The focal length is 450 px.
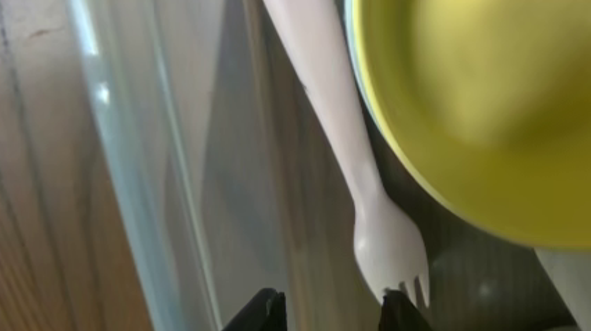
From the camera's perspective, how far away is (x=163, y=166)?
171 mm

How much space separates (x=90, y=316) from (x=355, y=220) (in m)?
0.118

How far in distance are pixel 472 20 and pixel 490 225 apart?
0.071 meters

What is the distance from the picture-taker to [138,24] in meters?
0.153

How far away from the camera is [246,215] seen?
0.178 m

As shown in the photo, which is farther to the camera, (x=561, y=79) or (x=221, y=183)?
(x=221, y=183)

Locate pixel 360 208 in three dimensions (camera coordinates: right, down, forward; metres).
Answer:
(0.025, 0.017, 0.174)

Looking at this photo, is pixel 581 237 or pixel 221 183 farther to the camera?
pixel 221 183

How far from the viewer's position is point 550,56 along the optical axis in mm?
143

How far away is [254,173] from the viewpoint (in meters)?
0.172

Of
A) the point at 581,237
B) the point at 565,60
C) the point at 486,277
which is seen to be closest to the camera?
the point at 581,237

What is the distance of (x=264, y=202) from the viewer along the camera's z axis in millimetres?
176

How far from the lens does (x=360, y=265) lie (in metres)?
0.182

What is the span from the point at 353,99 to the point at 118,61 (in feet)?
0.267

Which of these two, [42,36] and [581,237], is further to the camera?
[42,36]

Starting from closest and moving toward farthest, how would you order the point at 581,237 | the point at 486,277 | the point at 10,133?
the point at 581,237, the point at 10,133, the point at 486,277

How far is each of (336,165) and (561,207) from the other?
0.260 ft

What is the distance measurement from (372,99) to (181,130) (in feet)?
0.276

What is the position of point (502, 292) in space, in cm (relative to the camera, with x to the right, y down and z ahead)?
(9.0, 5.6, 18.9)

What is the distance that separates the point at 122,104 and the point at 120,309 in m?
0.088

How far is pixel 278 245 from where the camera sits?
0.183 metres

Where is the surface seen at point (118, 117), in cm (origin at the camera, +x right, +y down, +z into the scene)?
(-6.3, -1.7, 16.4)

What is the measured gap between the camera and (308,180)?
0.173 metres
